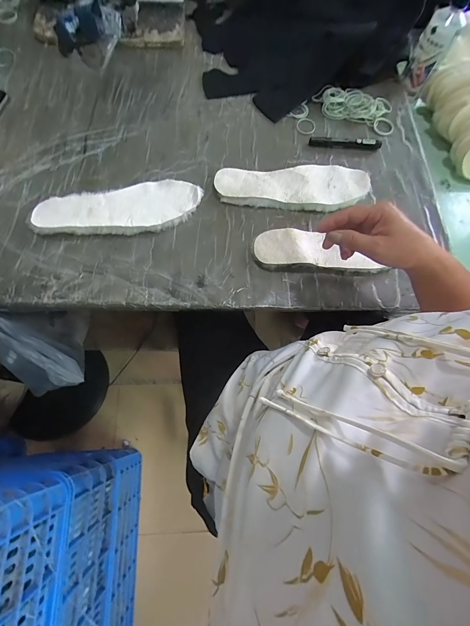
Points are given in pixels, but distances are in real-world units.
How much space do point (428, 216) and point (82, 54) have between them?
718mm

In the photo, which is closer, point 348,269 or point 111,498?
point 348,269

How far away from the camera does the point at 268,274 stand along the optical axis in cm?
51.0

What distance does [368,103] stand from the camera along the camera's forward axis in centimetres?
61.6

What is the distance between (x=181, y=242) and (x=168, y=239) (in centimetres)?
2.5

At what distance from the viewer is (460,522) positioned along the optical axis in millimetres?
138

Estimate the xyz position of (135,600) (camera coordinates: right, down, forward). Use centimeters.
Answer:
(-30.4, 87.6, 91.5)

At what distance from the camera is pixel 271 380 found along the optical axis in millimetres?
349

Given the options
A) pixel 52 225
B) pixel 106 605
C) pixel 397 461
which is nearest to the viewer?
pixel 397 461

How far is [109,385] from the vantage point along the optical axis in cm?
115.0

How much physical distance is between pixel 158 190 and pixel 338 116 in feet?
1.36

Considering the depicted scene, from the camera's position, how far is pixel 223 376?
21.57 inches

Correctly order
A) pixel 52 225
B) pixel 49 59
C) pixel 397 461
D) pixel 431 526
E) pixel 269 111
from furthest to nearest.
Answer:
1. pixel 269 111
2. pixel 49 59
3. pixel 52 225
4. pixel 397 461
5. pixel 431 526

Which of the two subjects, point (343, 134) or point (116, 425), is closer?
point (343, 134)

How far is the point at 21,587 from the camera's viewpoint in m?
0.42

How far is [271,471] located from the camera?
218mm

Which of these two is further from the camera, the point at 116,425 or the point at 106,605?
the point at 116,425

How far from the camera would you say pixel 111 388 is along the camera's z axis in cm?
114.2

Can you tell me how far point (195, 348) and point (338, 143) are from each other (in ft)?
1.63

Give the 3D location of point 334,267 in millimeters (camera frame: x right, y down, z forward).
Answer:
(165, -76, 498)

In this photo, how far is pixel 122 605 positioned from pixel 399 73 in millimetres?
1519

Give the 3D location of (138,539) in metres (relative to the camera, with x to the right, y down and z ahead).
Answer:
(-0.316, 0.740, 0.980)

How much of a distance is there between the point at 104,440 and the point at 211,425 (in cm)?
82.6
